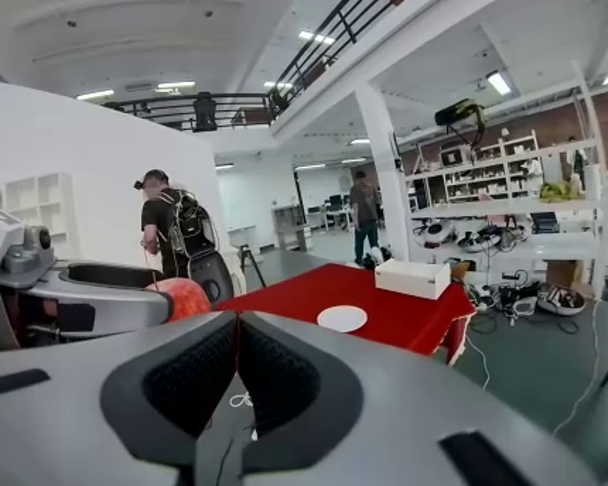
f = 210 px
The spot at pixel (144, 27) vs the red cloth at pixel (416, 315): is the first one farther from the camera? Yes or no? Yes
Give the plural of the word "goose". Geese
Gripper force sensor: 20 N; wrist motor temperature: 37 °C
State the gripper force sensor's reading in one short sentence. The gripper force sensor reads 20 N.
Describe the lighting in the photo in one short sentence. The room is brightly lit, with lights on the ceiling.
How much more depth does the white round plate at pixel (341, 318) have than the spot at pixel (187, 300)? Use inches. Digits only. 21.8
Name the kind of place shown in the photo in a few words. An indoor workshop or lab
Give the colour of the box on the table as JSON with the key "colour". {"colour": "white"}
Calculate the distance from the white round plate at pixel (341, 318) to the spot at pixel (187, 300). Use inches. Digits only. 24.7
